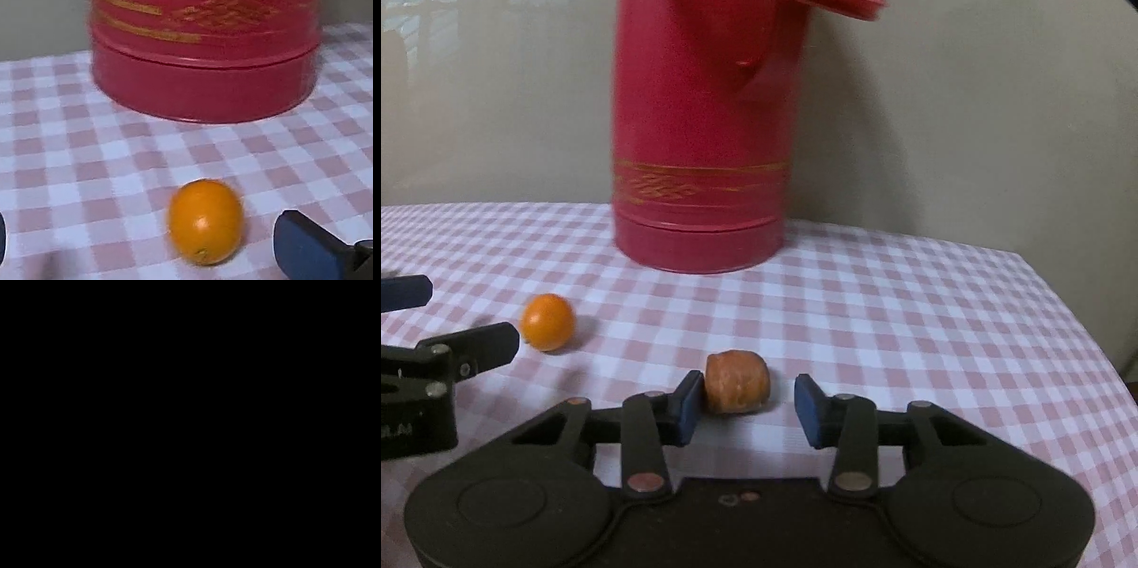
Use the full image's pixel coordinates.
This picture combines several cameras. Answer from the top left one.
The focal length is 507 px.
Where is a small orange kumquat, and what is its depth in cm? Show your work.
Position in the image: (204, 220)
Endpoints: (201, 179), (209, 266)
Size in pixels = sqrt((209 - 201)^2 + (266 - 179)^2) = 87 px
Real size: about 3.3 cm
Distance = focal length * real size / size in pixels = 507 * 3.3 / 87 = 19.2 cm
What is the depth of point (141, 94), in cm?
28.8
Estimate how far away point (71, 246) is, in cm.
19.7
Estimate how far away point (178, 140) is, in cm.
26.6
